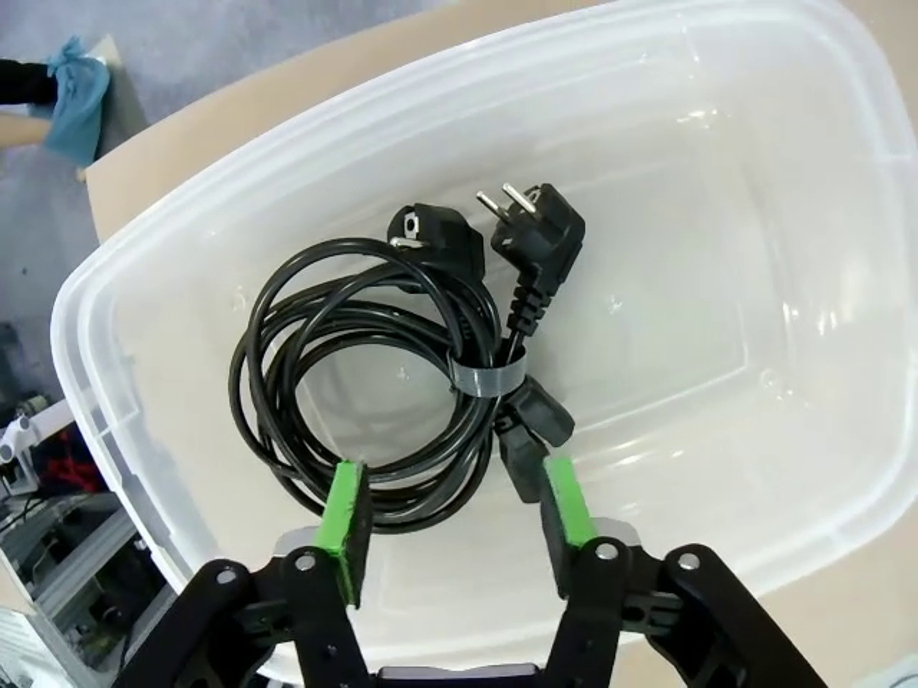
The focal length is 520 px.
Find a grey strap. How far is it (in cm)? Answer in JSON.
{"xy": [485, 383], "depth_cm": 20.1}
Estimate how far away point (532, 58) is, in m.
0.13
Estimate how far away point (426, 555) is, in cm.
26.2
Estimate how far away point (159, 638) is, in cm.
7.7
